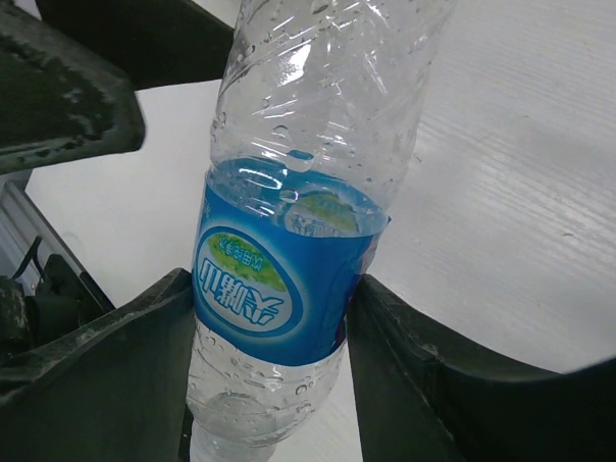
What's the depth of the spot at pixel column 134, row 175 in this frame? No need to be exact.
approx. 50 centimeters
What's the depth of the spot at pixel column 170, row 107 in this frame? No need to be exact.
approx. 48 centimeters
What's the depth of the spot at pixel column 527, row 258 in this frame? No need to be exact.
approx. 29 centimeters
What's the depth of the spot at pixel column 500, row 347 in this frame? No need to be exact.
approx. 29 centimeters
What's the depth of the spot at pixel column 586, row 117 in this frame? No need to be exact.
approx. 28 centimeters
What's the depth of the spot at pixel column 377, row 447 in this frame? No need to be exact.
approx. 11 centimeters
